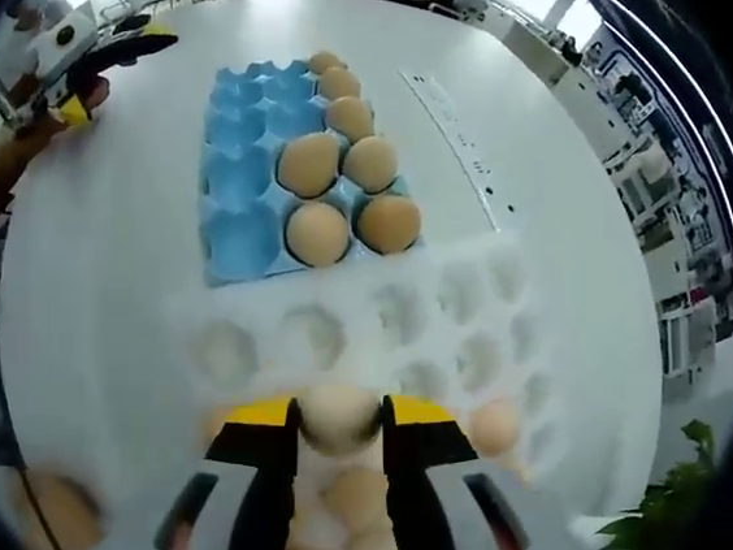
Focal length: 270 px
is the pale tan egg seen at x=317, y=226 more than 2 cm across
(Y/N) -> Y.
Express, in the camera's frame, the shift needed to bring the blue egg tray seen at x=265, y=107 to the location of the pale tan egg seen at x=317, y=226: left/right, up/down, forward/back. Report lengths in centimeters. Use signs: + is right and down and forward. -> [4.8, 10.9, -3.0]
